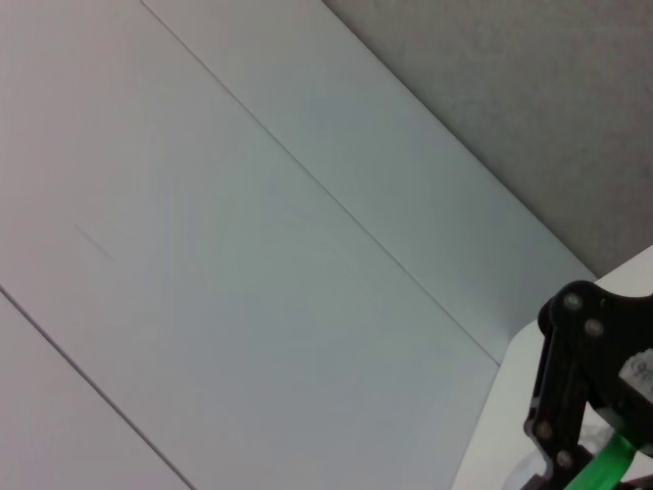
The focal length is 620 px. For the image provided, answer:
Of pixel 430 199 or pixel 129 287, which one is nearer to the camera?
pixel 129 287

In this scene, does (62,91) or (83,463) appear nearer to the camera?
(83,463)

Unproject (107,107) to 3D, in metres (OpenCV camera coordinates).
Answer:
(-0.206, -0.137, 0.610)

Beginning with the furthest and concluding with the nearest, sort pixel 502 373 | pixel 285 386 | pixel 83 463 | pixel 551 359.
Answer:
pixel 502 373 > pixel 285 386 > pixel 83 463 > pixel 551 359

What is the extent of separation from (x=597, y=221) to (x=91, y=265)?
29.79 inches

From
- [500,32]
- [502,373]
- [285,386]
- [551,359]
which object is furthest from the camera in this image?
[500,32]

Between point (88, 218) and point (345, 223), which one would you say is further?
point (345, 223)

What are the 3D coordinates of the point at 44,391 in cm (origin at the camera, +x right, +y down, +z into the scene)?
(-18.8, 9.8, 42.9)

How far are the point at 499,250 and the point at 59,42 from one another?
1.971 ft

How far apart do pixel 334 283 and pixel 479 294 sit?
9.17 inches

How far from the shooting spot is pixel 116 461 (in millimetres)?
429

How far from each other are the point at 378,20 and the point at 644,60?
381 mm

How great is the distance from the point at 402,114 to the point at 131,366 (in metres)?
0.602

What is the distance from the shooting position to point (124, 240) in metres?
0.535

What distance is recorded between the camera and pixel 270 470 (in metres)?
0.488

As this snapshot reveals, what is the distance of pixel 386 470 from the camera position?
1.801 ft

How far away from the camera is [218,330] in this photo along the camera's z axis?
1.754 ft

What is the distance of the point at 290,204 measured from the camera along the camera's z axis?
26.66 inches

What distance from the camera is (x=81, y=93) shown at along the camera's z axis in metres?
0.602

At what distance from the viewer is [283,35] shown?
870mm

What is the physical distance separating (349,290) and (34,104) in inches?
13.66

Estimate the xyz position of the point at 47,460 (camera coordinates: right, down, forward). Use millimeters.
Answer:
(-176, 138, 406)

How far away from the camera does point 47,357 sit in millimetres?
442
